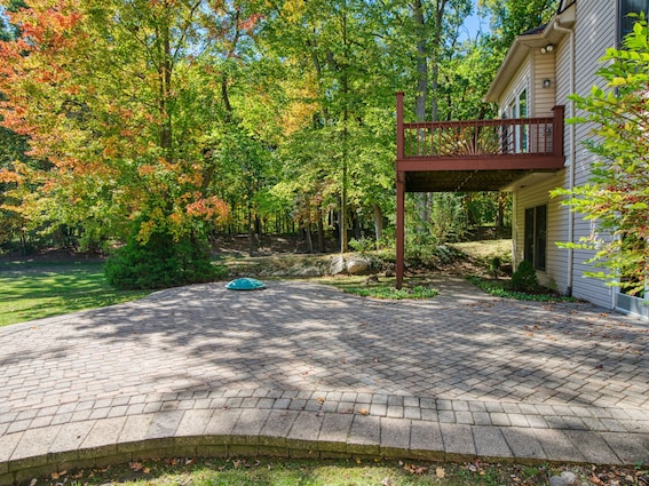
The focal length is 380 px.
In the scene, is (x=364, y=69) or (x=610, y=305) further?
(x=364, y=69)

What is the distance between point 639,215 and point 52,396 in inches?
186

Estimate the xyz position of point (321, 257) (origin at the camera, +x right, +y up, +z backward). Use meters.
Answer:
(-0.12, -0.60, -15.53)

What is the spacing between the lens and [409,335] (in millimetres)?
5258

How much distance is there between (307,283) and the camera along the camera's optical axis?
11.4 m

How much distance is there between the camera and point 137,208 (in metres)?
10.7

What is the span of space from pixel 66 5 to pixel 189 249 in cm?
674

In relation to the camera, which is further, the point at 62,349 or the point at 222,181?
the point at 222,181

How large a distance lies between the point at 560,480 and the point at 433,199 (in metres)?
14.9

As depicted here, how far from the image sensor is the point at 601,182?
7.79 feet

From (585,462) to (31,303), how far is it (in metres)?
11.1

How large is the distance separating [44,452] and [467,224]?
2312 centimetres

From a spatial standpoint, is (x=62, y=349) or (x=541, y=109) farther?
(x=541, y=109)

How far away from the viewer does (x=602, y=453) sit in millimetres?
2320

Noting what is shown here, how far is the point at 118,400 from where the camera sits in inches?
127

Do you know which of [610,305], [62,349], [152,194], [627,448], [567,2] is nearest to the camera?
[627,448]

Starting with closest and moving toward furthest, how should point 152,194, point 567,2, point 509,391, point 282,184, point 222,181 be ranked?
point 509,391 < point 567,2 < point 152,194 < point 282,184 < point 222,181

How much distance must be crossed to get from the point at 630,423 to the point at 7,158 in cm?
2912

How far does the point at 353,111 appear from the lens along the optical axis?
12439 millimetres

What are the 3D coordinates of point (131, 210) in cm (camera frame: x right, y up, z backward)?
(-551, 92, -1122)

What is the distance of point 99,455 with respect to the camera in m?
2.61

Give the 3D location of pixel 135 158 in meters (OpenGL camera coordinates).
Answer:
(-5.03, 2.27, -10.50)

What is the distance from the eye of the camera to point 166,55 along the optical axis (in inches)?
432
